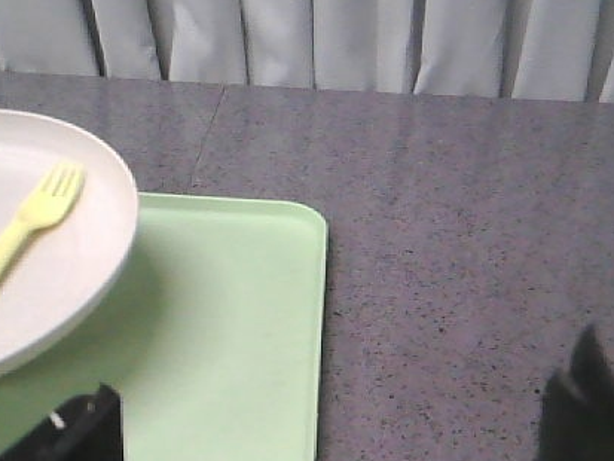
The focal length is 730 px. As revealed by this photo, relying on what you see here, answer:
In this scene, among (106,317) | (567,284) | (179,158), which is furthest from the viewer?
(179,158)

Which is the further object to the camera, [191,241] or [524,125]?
[524,125]

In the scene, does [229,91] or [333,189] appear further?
[229,91]

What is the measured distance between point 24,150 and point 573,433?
0.431m

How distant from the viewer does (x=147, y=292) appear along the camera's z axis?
0.464 metres

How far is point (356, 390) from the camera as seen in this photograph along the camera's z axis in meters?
0.402

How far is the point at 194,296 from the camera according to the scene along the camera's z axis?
46.2 cm

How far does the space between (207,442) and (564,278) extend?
267 mm

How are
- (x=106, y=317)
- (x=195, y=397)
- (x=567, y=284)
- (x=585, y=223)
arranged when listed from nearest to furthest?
1. (x=195, y=397)
2. (x=106, y=317)
3. (x=567, y=284)
4. (x=585, y=223)

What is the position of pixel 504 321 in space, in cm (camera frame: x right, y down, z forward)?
(12.3, 5.7, 45.4)

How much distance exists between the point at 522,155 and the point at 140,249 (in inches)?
13.43

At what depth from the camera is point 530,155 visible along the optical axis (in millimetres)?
641

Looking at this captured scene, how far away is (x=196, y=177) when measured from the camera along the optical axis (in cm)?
59.2

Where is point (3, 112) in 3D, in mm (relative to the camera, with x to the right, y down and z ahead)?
(-188, -73, 459)

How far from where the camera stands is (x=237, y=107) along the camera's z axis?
705 mm

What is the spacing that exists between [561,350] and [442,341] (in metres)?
0.070

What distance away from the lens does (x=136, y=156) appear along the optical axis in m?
0.619

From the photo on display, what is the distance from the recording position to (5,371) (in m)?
0.323

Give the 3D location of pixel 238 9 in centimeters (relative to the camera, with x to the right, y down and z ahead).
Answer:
(-6.8, -21.9, 73.4)

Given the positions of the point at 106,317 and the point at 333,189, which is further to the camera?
the point at 333,189

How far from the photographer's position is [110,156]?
0.436m

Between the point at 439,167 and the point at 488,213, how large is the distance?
0.076 m

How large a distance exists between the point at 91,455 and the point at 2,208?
0.380 metres
